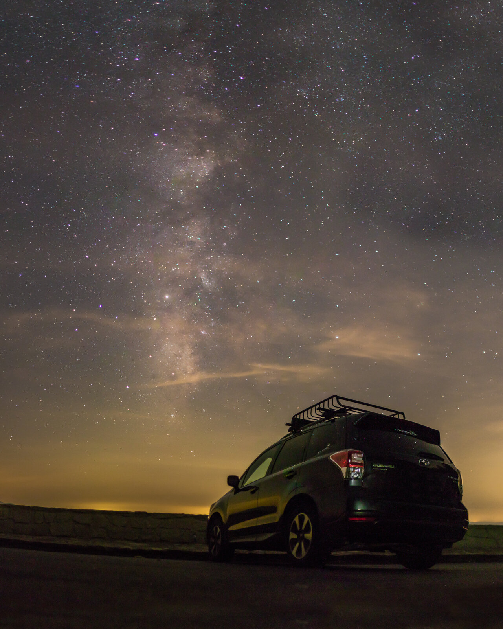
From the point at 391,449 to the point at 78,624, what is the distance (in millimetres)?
4492

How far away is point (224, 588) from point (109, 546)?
5.58m

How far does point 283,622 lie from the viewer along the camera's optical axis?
11.4 ft

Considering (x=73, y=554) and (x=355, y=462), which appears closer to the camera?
(x=355, y=462)

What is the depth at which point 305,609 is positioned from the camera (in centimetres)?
391

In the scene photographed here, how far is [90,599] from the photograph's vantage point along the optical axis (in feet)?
13.4

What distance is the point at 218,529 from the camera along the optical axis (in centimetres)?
941

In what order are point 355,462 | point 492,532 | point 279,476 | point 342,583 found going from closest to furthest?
point 342,583
point 355,462
point 279,476
point 492,532

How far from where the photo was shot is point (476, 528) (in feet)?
37.3

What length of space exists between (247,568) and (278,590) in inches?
105

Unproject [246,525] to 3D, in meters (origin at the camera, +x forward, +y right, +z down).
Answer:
(8.40, -0.07, 2.89)

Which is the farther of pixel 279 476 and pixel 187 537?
pixel 187 537

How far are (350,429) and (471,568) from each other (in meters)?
2.94

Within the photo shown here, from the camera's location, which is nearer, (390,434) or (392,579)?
(392,579)

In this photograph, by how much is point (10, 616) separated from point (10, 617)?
1cm

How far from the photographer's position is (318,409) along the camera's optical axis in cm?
875

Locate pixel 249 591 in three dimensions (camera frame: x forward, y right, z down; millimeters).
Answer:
(4785, -14, 2164)

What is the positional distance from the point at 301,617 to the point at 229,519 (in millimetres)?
5637

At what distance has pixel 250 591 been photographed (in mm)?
4809

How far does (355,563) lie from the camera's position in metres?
8.82

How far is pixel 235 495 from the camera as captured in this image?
9180 mm

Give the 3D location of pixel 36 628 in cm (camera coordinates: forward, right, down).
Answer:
(306, -107, 157)

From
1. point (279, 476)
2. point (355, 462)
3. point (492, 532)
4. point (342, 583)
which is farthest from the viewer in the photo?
point (492, 532)
